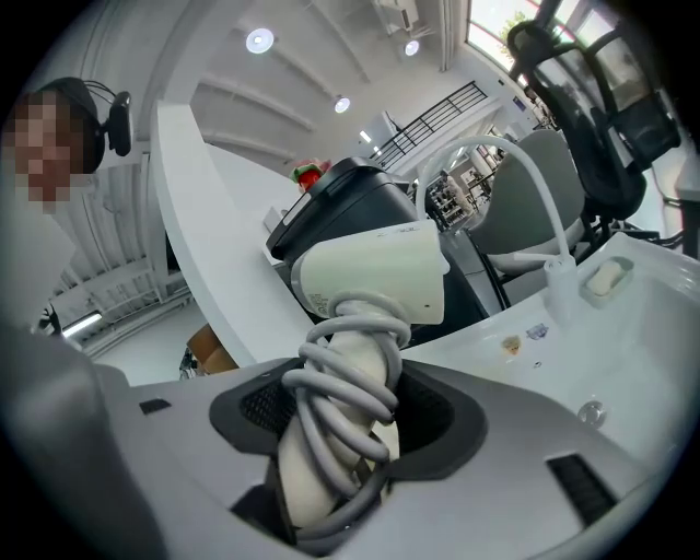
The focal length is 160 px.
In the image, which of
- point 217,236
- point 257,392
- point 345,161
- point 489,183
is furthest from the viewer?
point 489,183

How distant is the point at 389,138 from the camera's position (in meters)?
4.738

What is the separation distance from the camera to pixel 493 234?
421 mm

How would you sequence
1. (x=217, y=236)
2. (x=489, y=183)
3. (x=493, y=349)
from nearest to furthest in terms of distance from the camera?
(x=493, y=349)
(x=217, y=236)
(x=489, y=183)

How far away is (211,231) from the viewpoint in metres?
0.443

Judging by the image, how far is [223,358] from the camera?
112.7cm

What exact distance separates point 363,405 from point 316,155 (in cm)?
690.8

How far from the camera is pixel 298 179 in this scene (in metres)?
0.468

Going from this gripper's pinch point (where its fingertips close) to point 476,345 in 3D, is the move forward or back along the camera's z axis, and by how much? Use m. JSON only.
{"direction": "forward", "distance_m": 0.174}

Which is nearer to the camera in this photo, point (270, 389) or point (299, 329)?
point (270, 389)

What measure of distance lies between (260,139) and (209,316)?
5.954 metres

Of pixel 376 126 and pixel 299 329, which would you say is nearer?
pixel 299 329

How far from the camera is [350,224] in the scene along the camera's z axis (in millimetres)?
489

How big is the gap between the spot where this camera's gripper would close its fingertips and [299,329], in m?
0.466

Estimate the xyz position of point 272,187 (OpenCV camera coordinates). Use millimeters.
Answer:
(-1264, -1523, 2442)

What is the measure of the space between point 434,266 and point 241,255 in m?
0.577

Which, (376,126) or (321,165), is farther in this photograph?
(376,126)

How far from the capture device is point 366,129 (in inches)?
177.50

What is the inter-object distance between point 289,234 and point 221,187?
398 mm

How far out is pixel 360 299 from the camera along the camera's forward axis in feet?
0.341

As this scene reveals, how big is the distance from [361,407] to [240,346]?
45.9 centimetres

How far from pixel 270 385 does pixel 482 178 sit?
6.436 meters

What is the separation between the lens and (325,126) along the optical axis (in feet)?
14.219

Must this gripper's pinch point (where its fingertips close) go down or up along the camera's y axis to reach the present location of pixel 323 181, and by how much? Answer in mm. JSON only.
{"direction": "up", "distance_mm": 322}

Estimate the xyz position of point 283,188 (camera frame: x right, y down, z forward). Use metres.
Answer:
(-1.156, -1.610, 2.659)

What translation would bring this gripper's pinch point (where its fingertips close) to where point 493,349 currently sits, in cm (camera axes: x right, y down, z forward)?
(29.3, 8.7, 14.0)

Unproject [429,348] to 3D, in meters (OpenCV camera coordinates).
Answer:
(0.196, 0.170, 0.357)
